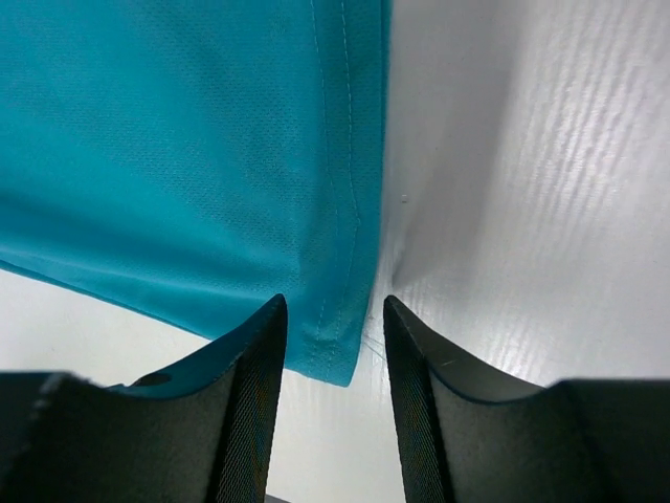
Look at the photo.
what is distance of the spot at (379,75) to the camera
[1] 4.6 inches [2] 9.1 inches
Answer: [1] 4.6 inches
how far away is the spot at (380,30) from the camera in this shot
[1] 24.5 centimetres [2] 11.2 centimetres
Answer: [2] 11.2 centimetres
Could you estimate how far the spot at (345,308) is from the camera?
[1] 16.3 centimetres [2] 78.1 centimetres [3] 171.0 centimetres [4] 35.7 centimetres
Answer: [1] 16.3 centimetres
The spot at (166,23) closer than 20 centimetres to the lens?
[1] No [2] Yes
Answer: [2] Yes
